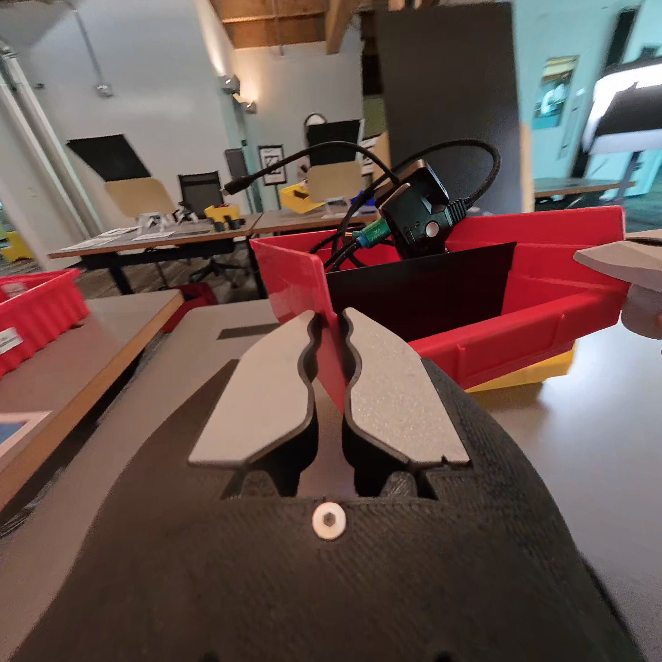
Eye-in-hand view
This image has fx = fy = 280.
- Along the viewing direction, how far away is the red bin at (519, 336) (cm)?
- About 15.5 cm.
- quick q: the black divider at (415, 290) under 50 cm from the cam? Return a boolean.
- True
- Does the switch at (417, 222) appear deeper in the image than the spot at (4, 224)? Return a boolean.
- False
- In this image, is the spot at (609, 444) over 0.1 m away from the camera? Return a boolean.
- True
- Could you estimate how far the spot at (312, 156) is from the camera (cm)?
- About 161.6 cm.
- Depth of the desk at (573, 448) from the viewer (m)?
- About 0.324 m.
